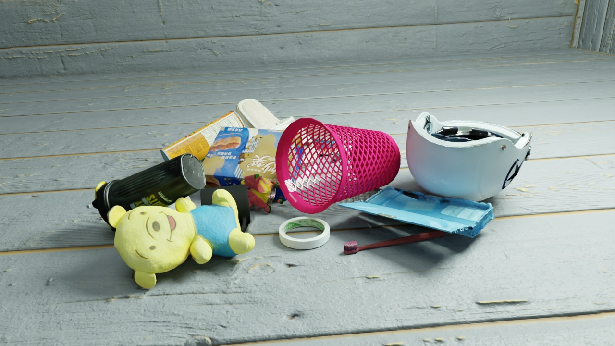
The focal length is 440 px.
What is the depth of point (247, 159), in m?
0.976
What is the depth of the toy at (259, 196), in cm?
91.3
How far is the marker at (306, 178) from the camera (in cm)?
105.8
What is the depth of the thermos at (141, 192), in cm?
82.0
